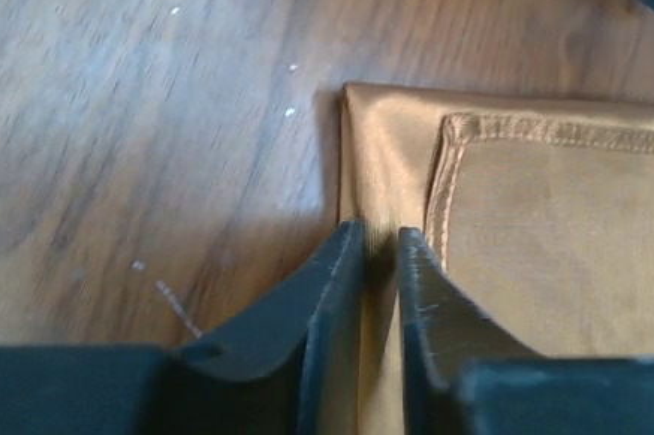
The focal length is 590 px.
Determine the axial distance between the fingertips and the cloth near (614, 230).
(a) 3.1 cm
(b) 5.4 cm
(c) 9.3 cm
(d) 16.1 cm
a
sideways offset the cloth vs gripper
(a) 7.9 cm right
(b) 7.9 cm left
a
